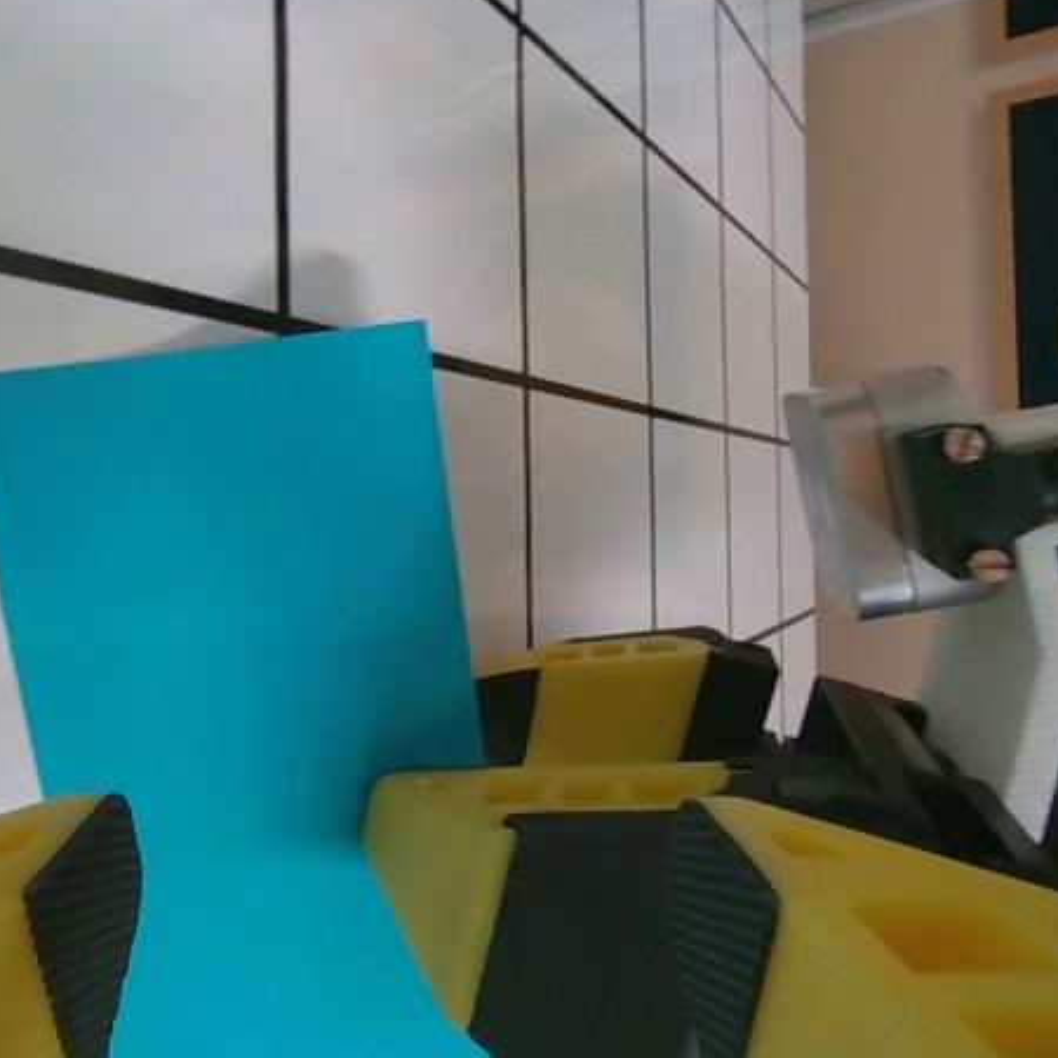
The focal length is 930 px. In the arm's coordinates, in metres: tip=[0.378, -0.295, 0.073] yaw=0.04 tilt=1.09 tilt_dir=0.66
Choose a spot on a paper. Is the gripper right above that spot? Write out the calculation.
Paper: at (231, 612)
Where the gripper would land: (22, 767)
Offset right in the image: about 0.034 m
Offset up in the image: about 0.021 m
Image right, in the arm's axes = (cos(yaw), sin(yaw)) = (cos(0.04), sin(0.04)) = (0.999, 0.040)
Image up, in the arm's axes = (-sin(yaw), cos(yaw)) = (-0.040, 0.999)
Move = offset right * image right + offset up * image up = 0.034 * (0.999, 0.040) + 0.021 * (-0.040, 0.999) = (0.033, 0.022) m
Goal = tip + move = (0.378, -0.295) + (0.033, 0.022) = (0.411, -0.273) m
Distance to move = sqrt(0.033^2 + 0.022^2) = 0.040 m
Lined up (within 0.02 m)? 0.040 >= 0.02, so no
